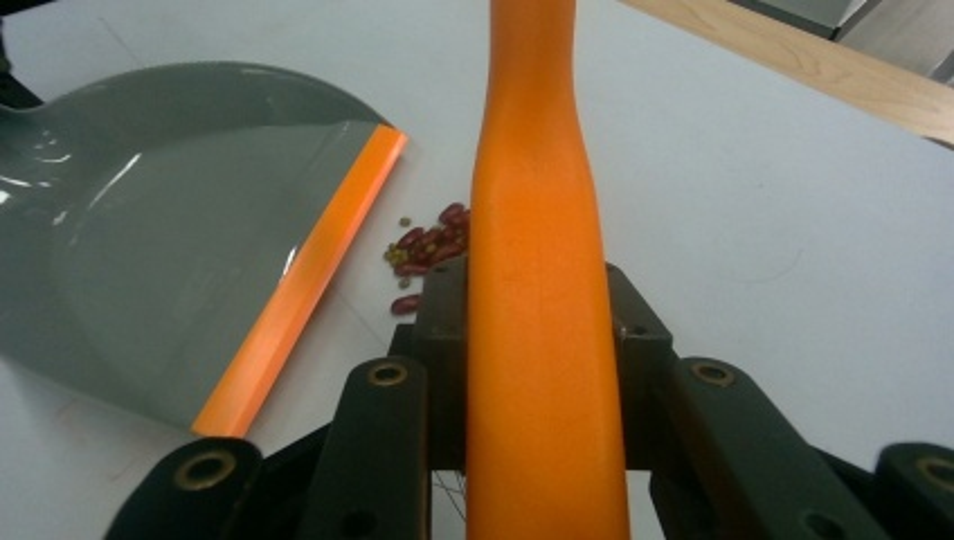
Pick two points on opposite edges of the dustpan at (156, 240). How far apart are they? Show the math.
Actual size ≈ 17.7 cm
Edges: (95, 394), (227, 64)
Size in the image = √((227 - 95)² + (394 - 64)²) = 355 px
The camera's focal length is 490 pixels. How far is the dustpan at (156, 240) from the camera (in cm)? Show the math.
Depth = focal length × actual size / size in the image = 490 × 17.7 / 355 = 24.4 cm
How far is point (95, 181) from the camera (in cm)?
26.2
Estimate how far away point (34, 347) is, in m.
0.21
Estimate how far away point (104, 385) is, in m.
0.20
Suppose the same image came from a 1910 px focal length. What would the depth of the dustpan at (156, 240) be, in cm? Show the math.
Depth = focal length × actual size / size in the image = 1910 × 17.7 / 355 = 95.2 cm
